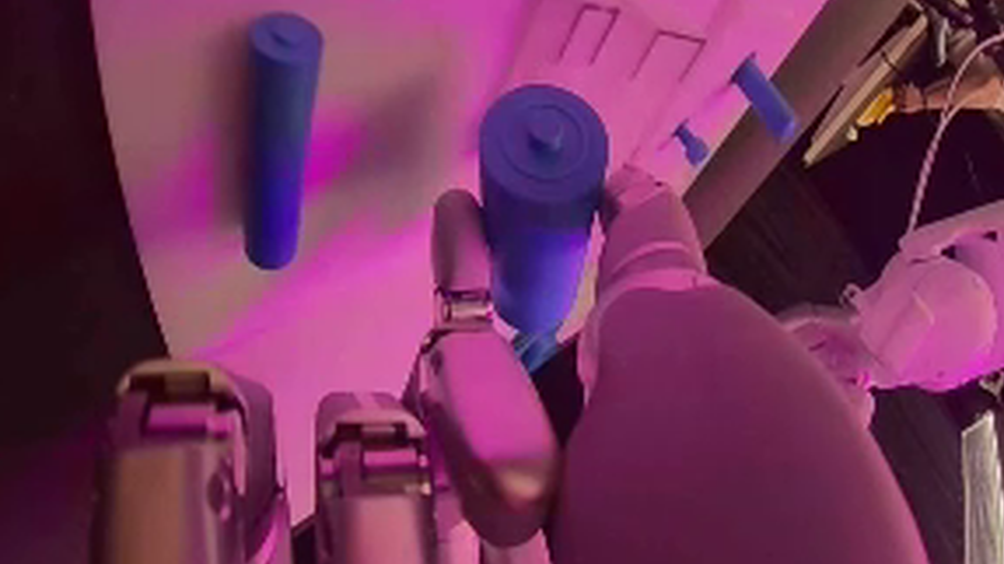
<question>What depth would a depth sensor at the camera report for the blue peg?
A) 0.078 metres
B) 0.120 metres
C) 0.183 metres
D) 0.051 metres</question>
<answer>A) 0.078 metres</answer>
<question>How long is the blue peg in actual size?
A) 0.023 metres
B) 0.048 metres
C) 0.005 metres
D) 0.011 metres</question>
<answer>B) 0.048 metres</answer>
